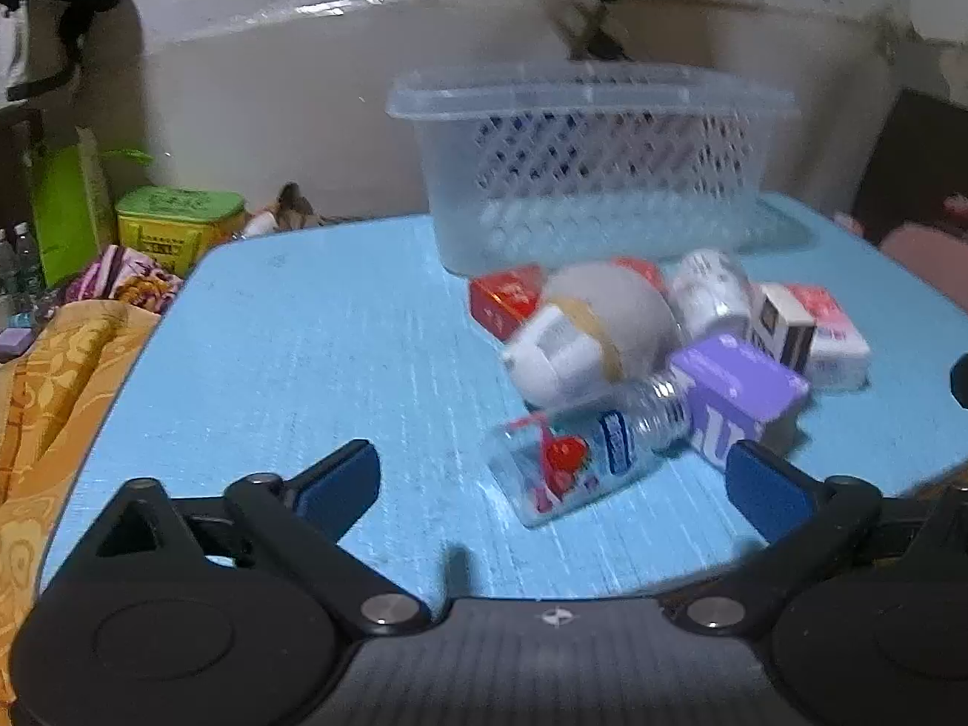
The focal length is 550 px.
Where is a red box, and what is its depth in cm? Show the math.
Pixel: (504, 300)
Opposite edges: (478, 321), (533, 265)
Size in pixels = √((533 − 478)² + (321 − 265)²) = 78 px
Physical size ≈ 4.7 cm
Distance = focal length × physical size ÷ size in pixels = 550 × 4.7 ÷ 78 = 33.1 cm
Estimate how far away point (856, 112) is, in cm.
120.3
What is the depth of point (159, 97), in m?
0.88
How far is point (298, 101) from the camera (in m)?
0.97
